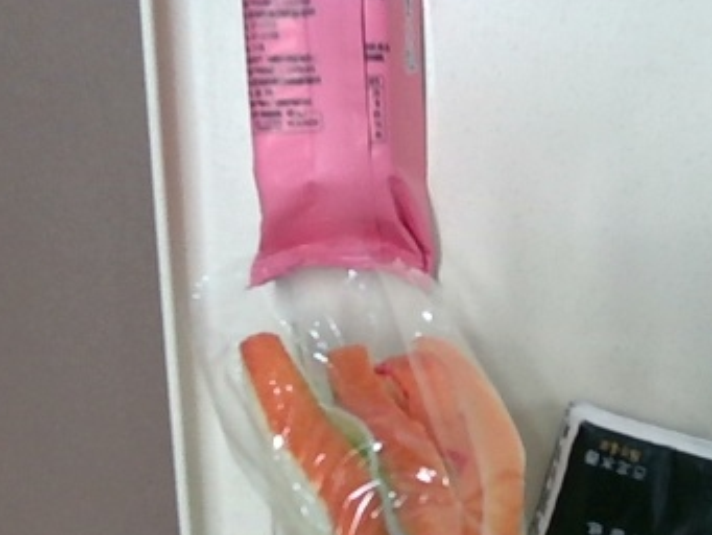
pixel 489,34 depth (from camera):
23.9 cm.
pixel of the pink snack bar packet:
324,51
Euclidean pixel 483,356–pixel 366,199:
6.7 cm.
